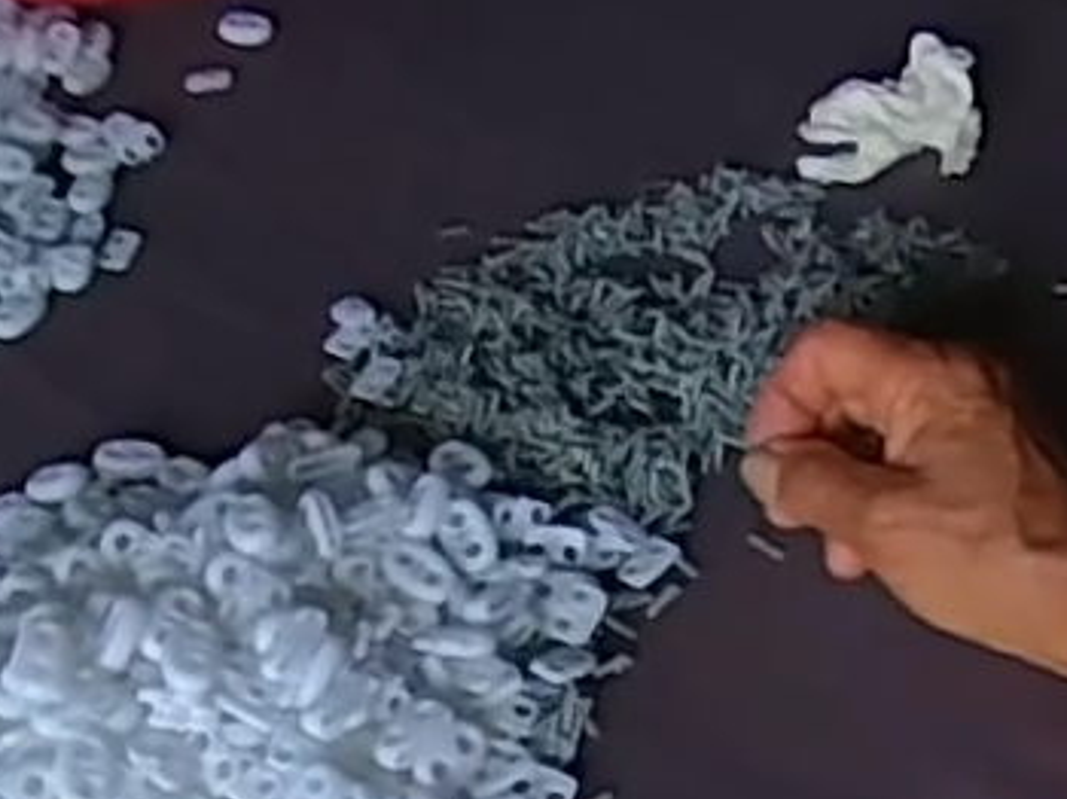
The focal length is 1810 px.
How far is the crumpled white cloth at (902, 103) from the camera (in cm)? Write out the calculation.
Opposite edges: (797, 127), (984, 125)
Actual span ~ 6.6 cm
Span in pixels = sqrt((984 - 797)**2 + (127 - 125)**2) = 187 px
Distance from the camera = focal length * actual span / span in pixels = 1810 * 6.6 / 187 = 63.9 cm
